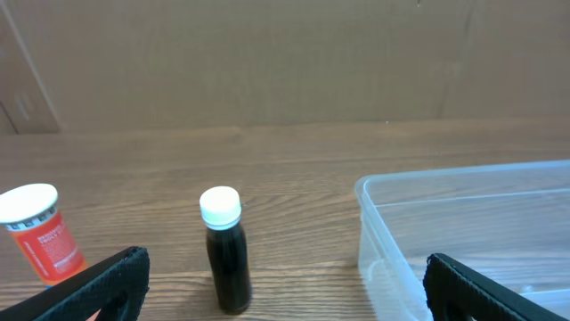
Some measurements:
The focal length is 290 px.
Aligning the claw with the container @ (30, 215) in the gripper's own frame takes 15.4 cm to the left and 3.4 cm down.
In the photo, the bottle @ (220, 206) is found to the left of the gripper.
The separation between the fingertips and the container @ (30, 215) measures 17.3 cm.
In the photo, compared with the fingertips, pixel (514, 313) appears lower.
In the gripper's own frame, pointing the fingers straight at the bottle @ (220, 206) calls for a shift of 4.7 cm to the left and 4.9 cm down.
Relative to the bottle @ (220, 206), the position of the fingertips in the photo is lower.
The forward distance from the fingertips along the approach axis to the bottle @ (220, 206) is 10.2 cm.
